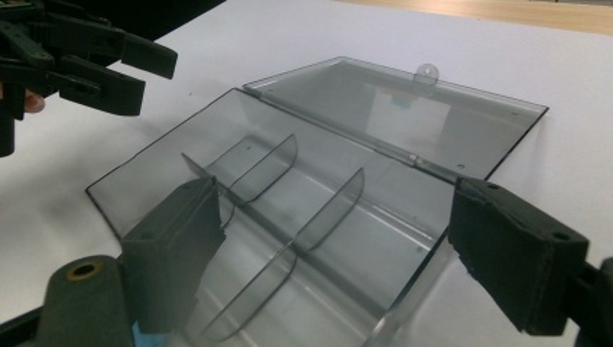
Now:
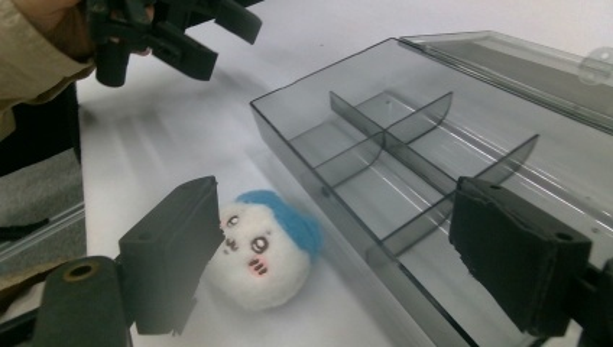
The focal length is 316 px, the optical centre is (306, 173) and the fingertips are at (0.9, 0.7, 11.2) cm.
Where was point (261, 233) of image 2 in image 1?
out of view
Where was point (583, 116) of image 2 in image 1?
[383, 149]
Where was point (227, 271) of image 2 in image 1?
out of view
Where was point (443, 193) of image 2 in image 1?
[285, 243]
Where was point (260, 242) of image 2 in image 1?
out of view
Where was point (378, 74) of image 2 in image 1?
[231, 124]
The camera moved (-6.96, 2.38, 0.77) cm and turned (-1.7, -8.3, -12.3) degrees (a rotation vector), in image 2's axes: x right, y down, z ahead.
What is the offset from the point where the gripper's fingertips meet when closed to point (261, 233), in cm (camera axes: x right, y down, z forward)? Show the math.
Match in image 1: out of view, so can't triangulate
Depth ≈ 14.5 cm
Right of the camera = (x − centre x) × depth ÷ focal length = (261 − 306) × 14.5 ÷ 316 = -2.1 cm
Down from the camera = (y − centre y) × depth ÷ focal length = (233 − 173) × 14.5 ÷ 316 = 2.8 cm
Offset = (right, down, depth) − fingertips = (-2.1, 2.8, 14.5) − (0.9, 0.7, 11.2) = (-3.0, 2.1, 3.3) cm
Would closing now pinch that exact spot? no
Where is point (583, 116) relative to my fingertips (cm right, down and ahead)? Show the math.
Match in image 1: (383, 149)
Lens distortion: small
Corrected for the turn = (383, 149) rotated by (1.7, 8.3, 12.3) degrees = (438, 161)
Shift in x = 438 − 583 = -145 px
Pixels from centre = 438 − 306 = 132 px
Depth = (focal length × move right − pixels from centre × move ahead) ÷ shift = (316 × (-6.96) − 132 × 0.77) ÷ (-145) = (-2199.36 − 101.64) ÷ (-145) = -2301 ÷ (-145) = 15.9 cm
Right of the camera ≈ 14.1 cm
Down from the camera ≈ -2.9 cm
Offset = (right, down, depth) − fingertips = (14.1, -2.9, 15.9) − (0.9, 0.7, 11.2) = (13.2, -3.6, 4.7) cm
Would closing now pinch that exact spot? no
